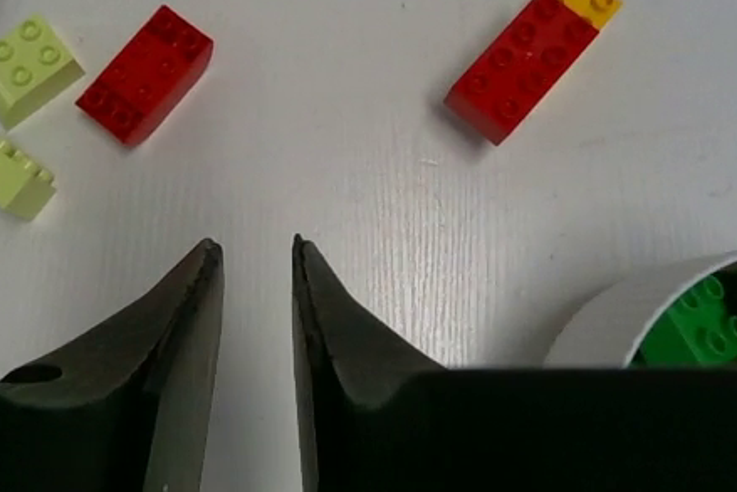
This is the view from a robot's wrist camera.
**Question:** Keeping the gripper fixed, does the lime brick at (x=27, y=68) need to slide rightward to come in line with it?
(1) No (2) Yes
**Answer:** (2) Yes

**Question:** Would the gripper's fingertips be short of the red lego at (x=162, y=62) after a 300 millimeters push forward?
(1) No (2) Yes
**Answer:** (1) No

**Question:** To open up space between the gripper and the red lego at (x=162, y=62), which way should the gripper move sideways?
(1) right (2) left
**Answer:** (1) right

